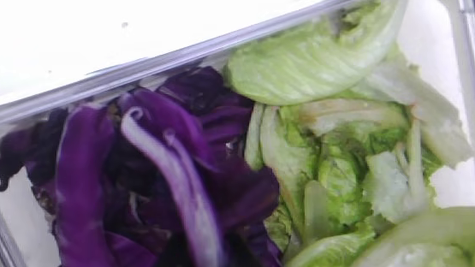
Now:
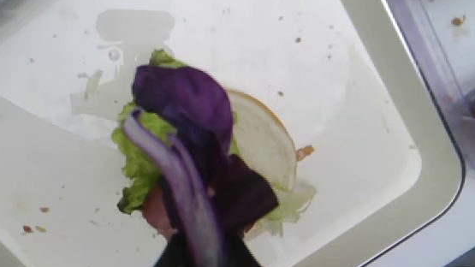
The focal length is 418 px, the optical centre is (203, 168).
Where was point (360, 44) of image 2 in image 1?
out of view
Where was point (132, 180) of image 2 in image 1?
out of view
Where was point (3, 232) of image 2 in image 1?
out of view
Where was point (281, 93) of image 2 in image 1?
out of view
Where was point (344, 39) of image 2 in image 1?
out of view
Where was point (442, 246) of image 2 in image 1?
out of view
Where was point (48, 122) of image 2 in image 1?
out of view
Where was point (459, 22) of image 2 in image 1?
out of view
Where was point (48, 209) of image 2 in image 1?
out of view
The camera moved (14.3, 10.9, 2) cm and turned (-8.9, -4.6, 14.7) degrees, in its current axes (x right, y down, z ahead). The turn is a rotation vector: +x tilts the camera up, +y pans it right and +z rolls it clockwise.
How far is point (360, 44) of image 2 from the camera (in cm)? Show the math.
Same point in image 1: out of view, so can't triangulate
Estimated depth ≈ 23.2 cm
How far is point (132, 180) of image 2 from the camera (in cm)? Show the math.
Same point in image 1: out of view, so can't triangulate
Estimated depth ≈ 23.8 cm
